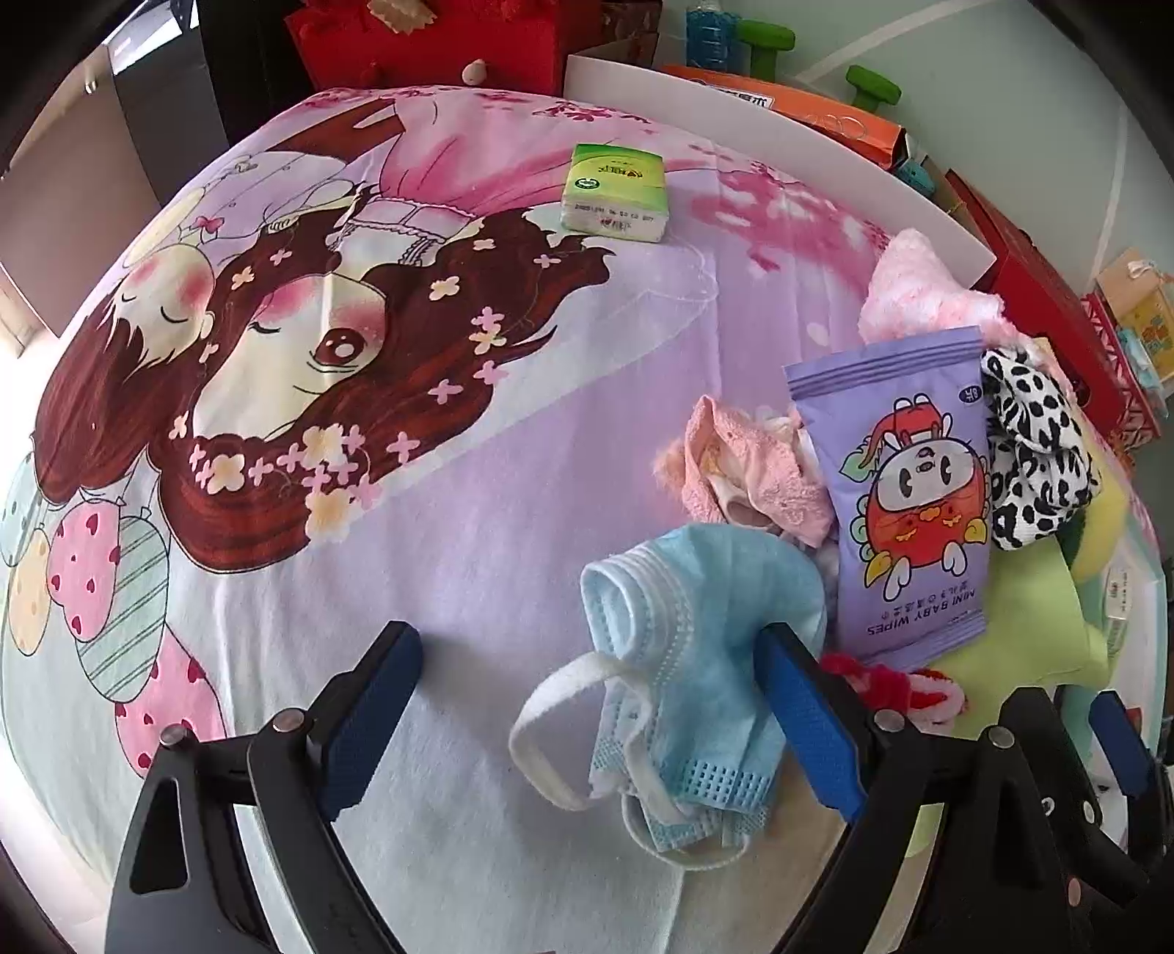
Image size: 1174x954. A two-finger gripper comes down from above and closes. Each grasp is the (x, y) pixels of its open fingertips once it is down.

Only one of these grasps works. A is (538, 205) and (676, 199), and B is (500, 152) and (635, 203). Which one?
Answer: A

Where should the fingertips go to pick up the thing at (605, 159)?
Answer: [[546, 184], [679, 206]]

